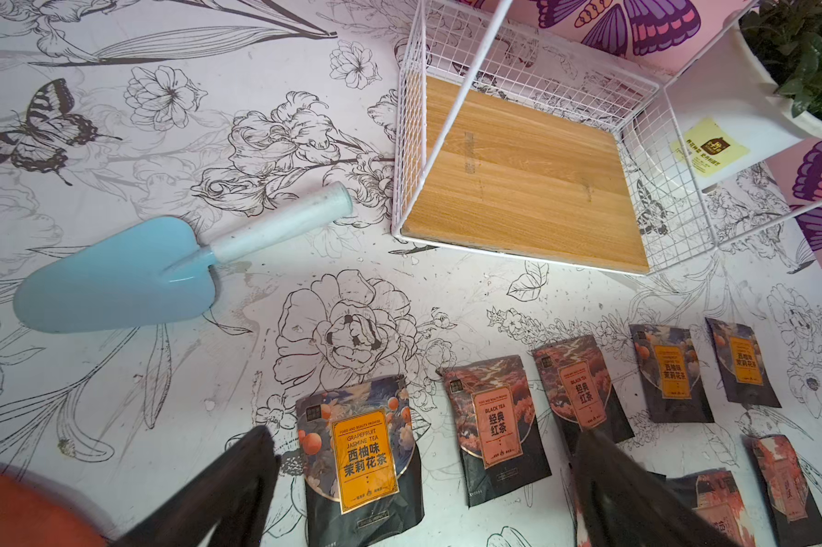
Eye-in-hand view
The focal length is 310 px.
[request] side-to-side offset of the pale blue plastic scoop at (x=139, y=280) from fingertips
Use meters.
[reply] Left 0.186 m
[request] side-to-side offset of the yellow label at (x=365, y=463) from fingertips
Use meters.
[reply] Left 0.040 m
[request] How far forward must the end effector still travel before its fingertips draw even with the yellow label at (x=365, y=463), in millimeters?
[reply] Roughly 66 mm
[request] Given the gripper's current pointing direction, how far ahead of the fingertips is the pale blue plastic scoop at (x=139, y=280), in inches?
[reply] Roughly 4.5 in
